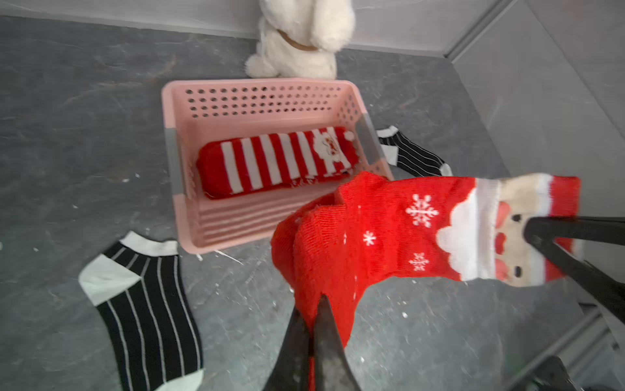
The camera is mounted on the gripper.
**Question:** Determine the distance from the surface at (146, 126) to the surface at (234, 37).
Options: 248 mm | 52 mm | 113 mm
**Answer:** 248 mm

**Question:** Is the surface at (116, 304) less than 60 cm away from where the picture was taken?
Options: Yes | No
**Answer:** Yes

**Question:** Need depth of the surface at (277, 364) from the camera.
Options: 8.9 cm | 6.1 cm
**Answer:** 6.1 cm

